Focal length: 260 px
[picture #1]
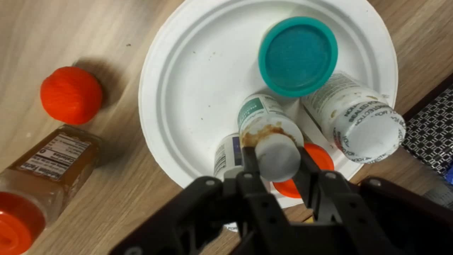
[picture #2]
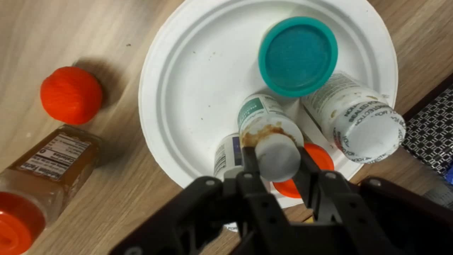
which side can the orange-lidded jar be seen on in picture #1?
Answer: Right.
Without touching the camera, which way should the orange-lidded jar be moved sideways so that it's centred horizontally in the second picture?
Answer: Left.
